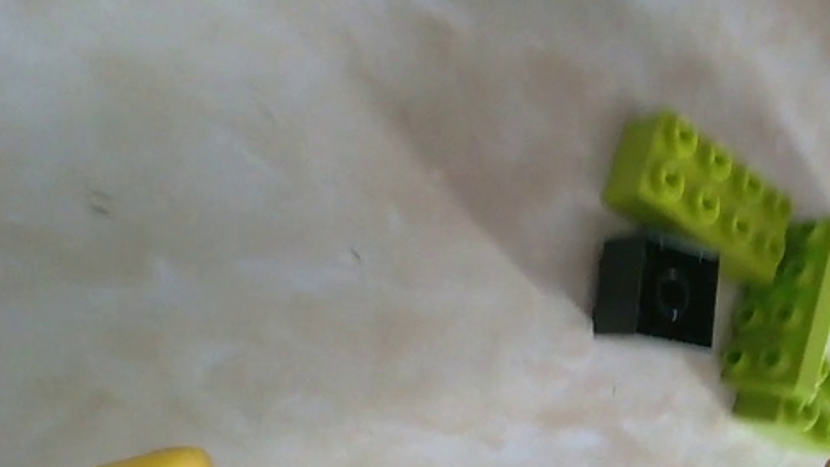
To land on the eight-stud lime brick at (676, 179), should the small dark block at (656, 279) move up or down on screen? up
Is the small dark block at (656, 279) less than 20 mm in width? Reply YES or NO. NO.
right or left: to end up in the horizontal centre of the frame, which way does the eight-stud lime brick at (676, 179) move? left
